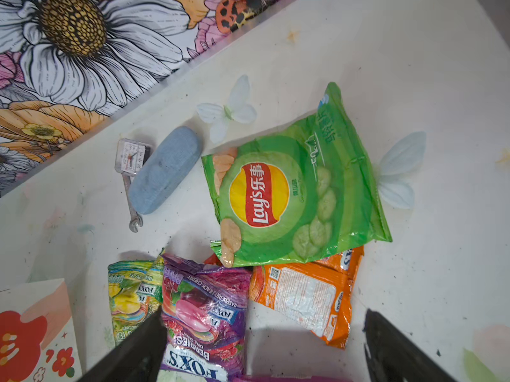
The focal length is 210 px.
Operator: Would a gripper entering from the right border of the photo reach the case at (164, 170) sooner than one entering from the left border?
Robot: No
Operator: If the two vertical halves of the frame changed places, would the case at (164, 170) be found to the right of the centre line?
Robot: Yes
